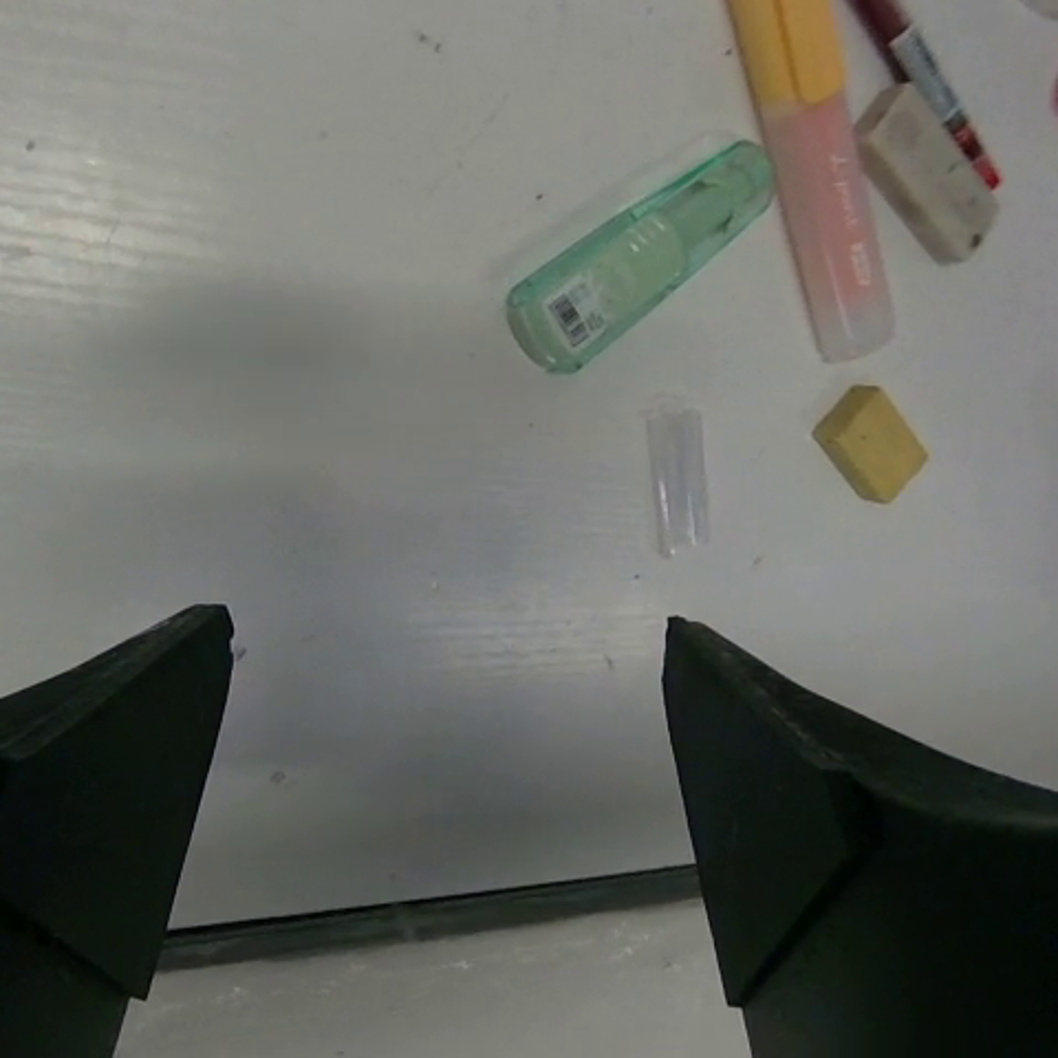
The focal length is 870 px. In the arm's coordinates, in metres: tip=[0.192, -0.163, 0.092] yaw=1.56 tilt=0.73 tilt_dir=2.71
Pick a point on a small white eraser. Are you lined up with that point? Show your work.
Small white eraser: pixel (929, 181)
Spot straight below the gripper: (341, 527)
Offset right in the picture ≈ 0.172 m
Offset up in the picture ≈ 0.095 m
Picture right, in the arm's axes = (cos(yaw), sin(yaw)) = (cos(1.56), sin(1.56)) = (0.011, 1.000)
Picture up, in the arm's axes = (-sin(yaw), cos(yaw)) = (-1.000, 0.011)
Move = offset right * picture right + offset up * picture up = 0.172 * (0.011, 1.000) + 0.095 * (-1.000, 0.011) = (-0.093, 0.173) m
Goal = tip + move = (0.192, -0.163) + (-0.093, 0.173) = (0.099, 0.010) m
Length of the move = sqrt((-0.093)^2 + 0.173^2) = 0.196 m
Lined up (within 0.02 m)? 0.196 >= 0.02, so no
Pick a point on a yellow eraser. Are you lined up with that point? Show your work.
Yellow eraser: pixel (869, 441)
Spot straight below the gripper: (341, 527)
Offset right in the picture ≈ 0.162 m
Offset up in the picture ≈ 0.019 m
Picture right, in the arm's axes = (cos(yaw), sin(yaw)) = (cos(1.56), sin(1.56)) = (0.011, 1.000)
Picture up, in the arm's axes = (-sin(yaw), cos(yaw)) = (-1.000, 0.011)
Move = offset right * picture right + offset up * picture up = 0.162 * (0.011, 1.000) + 0.019 * (-1.000, 0.011) = (-0.017, 0.162) m
Goal = tip + move = (0.192, -0.163) + (-0.017, 0.162) = (0.175, -0.001) m
Length of the move = sqrt((-0.017)^2 + 0.162^2) = 0.163 m
Lined up (within 0.02 m)? 0.163 >= 0.02, so no
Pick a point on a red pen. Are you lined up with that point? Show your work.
Red pen: pixel (889, 38)
Spot straight below the gripper: (341, 527)
Offset right in the picture ≈ 0.157 m
Offset up in the picture ≈ 0.133 m
Picture right, in the arm's axes = (cos(yaw), sin(yaw)) = (cos(1.56), sin(1.56)) = (0.011, 1.000)
Picture up, in the arm's axes = (-sin(yaw), cos(yaw)) = (-1.000, 0.011)
Move = offset right * picture right + offset up * picture up = 0.157 * (0.011, 1.000) + 0.133 * (-1.000, 0.011) = (-0.131, 0.158) m
Goal = tip + move = (0.192, -0.163) + (-0.131, 0.158) = (0.061, -0.005) m
Length of the move = sqrt((-0.131)^2 + 0.158^2) = 0.205 m
Lined up (within 0.02 m)? 0.205 >= 0.02, so no
